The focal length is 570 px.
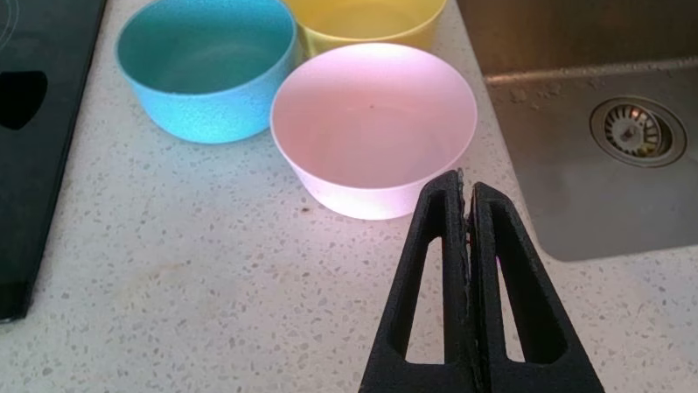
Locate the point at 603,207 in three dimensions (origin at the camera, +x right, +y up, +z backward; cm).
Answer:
(27.9, -1.1, -59.7)

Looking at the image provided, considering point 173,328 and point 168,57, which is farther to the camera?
point 168,57

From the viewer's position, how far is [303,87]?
0.358 metres

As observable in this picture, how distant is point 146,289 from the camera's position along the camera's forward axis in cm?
32.9

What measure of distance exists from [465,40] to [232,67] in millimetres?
181

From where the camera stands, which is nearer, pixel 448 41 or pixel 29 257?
pixel 29 257

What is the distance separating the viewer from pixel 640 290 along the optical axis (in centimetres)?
30.3

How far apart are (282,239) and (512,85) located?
0.492 meters

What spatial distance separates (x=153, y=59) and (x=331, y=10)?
0.472 ft

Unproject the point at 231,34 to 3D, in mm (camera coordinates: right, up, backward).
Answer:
(-82, 115, -419)

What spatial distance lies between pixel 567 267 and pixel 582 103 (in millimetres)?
447

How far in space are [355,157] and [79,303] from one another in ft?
0.587

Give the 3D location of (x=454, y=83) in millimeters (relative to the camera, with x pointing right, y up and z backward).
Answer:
(66, 69, -347)

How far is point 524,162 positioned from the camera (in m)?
0.646

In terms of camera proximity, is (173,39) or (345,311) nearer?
(345,311)

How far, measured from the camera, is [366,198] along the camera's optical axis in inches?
12.15

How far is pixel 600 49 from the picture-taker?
27.92 inches

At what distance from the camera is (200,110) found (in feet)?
1.140

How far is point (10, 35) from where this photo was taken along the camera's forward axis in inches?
18.15

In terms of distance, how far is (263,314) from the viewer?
31.4cm

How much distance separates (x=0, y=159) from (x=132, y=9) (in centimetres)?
16.9
